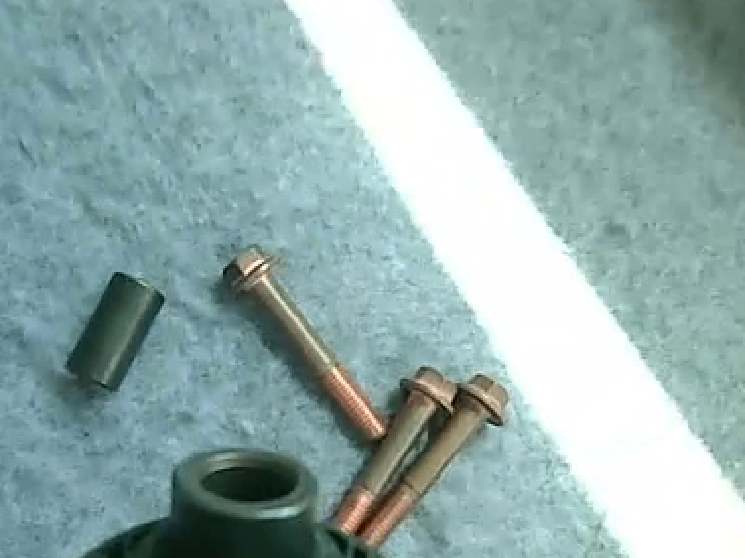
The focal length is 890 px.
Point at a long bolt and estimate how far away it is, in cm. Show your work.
Position in the image: (251, 277)
Endpoints: (239, 256), (385, 422)
Apparent span = √((385 - 239)² + (422 - 256)²) = 221 px
Real span ≈ 7.2 cm
Depth = focal length · real span / apparent span = 890 · 7.2 / 221 = 29.0 cm
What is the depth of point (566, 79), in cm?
32.7
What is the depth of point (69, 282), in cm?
28.3
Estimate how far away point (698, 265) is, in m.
0.329
